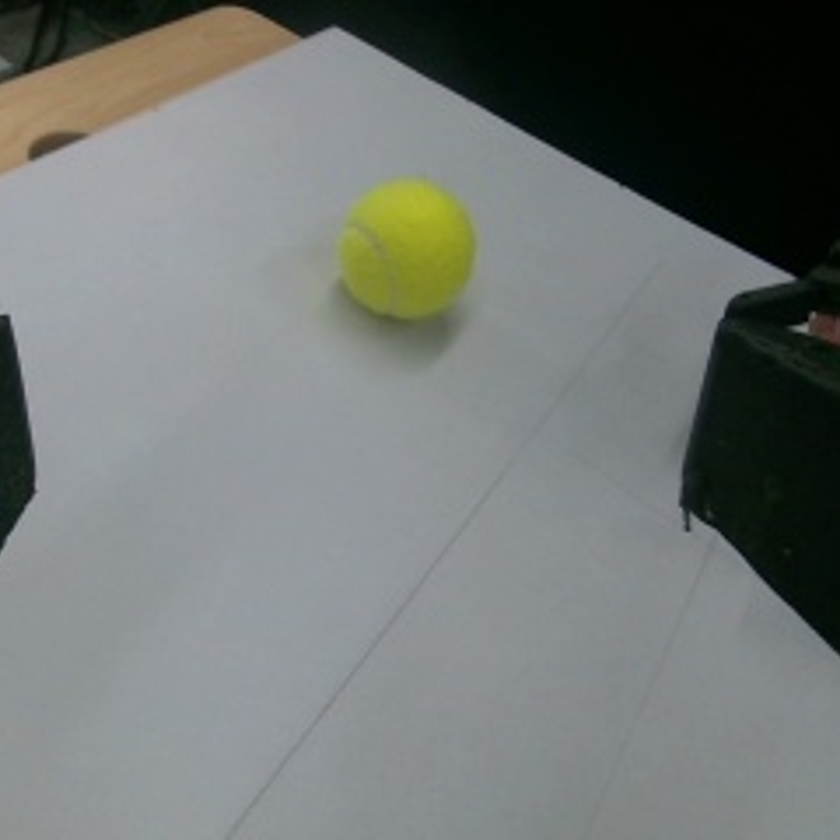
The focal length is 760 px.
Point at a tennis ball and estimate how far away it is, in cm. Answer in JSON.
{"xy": [407, 243], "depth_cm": 34.5}
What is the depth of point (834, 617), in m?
0.074
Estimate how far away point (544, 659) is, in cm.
28.8
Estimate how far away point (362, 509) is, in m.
0.314
